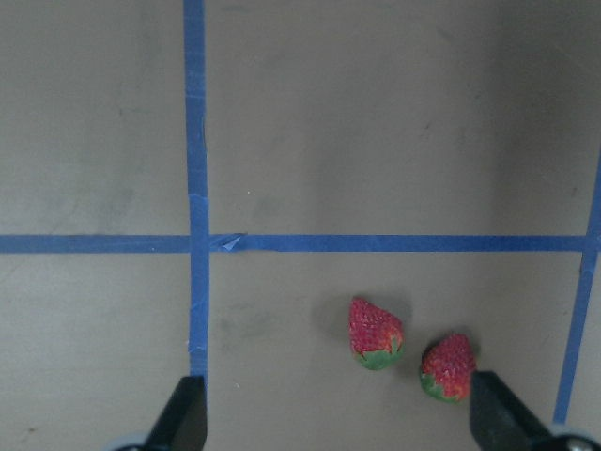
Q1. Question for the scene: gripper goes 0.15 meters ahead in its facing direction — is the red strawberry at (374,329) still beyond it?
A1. nope

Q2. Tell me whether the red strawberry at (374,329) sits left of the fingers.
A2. nope

